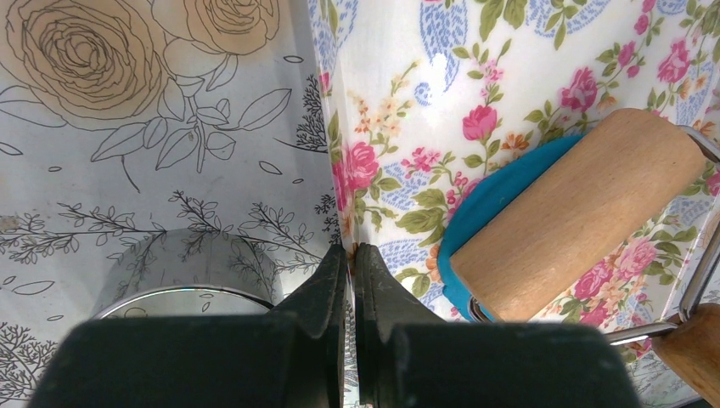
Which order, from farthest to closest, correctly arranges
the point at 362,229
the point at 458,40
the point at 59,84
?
the point at 362,229
the point at 458,40
the point at 59,84

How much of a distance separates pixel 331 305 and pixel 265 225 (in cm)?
6.5

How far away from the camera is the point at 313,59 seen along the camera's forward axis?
0.12m

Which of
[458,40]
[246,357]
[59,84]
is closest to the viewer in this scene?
[246,357]

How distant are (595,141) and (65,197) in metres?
0.19

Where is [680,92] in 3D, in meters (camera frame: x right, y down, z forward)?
(0.157, -0.057, 0.178)

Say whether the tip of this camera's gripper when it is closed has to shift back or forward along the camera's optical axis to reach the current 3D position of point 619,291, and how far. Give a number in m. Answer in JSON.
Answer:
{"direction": "forward", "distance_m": 0.092}

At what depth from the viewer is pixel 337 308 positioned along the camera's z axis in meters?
0.08

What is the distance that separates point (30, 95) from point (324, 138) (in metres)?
0.08

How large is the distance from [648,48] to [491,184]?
91 mm

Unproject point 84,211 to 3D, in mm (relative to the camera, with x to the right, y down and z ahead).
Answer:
(-89, 1, 115)

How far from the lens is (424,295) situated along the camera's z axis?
182mm

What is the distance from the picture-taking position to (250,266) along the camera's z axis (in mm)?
130

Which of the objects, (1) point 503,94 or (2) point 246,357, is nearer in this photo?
(2) point 246,357

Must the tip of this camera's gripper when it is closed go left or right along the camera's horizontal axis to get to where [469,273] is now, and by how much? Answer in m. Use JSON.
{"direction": "right", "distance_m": 0.046}

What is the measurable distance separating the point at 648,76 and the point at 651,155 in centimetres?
6.0

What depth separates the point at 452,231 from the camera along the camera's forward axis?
16.7 centimetres

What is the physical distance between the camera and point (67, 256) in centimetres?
12.0

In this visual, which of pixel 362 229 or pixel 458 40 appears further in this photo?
pixel 362 229

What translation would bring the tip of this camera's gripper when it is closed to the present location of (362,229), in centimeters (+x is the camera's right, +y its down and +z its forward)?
(0.3, -1.0, 0.1)

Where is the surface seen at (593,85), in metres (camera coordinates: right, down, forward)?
(0.101, -0.053, 0.157)

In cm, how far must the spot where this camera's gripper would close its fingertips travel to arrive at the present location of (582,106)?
12.0

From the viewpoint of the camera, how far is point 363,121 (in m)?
0.13

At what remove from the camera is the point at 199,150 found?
119 millimetres

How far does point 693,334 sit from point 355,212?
0.13m

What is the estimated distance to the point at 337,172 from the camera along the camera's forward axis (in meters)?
0.13

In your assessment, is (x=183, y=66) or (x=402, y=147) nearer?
(x=183, y=66)
